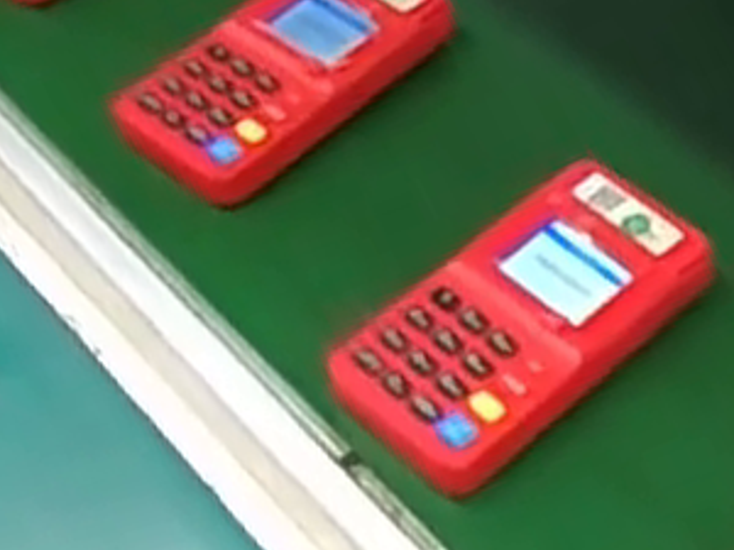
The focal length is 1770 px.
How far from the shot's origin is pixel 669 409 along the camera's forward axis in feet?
1.831

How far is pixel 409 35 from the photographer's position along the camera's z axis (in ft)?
2.133

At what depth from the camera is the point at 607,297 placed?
1.846 ft

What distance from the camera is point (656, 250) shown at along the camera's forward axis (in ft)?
1.868

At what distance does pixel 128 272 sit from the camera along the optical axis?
0.598 meters

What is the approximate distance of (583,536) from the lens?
0.535 m

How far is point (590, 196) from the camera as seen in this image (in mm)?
587

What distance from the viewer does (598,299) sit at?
56.3 cm

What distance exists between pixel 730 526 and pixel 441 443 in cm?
9.3

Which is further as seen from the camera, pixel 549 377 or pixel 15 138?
pixel 15 138

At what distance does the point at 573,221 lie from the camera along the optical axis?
0.581 meters

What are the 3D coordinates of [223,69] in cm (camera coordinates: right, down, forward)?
(-5.2, -7.5, 64.4)

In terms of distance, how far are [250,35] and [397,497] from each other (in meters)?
0.195

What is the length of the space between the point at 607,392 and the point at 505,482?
46mm

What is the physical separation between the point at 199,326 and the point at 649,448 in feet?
0.494

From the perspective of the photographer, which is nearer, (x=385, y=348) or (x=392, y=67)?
(x=385, y=348)

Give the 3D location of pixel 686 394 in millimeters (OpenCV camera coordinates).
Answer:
(102, 38, 562)

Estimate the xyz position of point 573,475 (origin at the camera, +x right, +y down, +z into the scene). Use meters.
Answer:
(0.064, 0.062, 0.544)

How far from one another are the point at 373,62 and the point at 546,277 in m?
0.123

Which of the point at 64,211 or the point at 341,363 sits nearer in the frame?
the point at 341,363

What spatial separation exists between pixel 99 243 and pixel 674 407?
202mm
